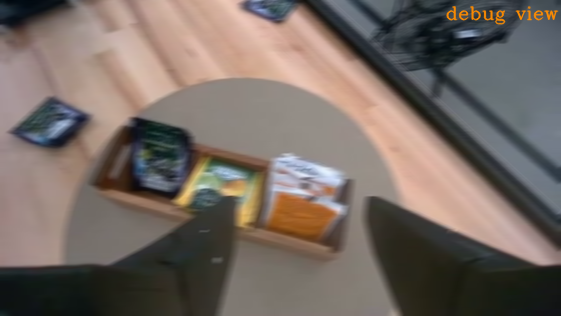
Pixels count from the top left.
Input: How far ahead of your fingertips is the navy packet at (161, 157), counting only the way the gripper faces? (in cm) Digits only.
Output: 18.4
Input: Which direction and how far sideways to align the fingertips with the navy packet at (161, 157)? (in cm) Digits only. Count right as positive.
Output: -13.3
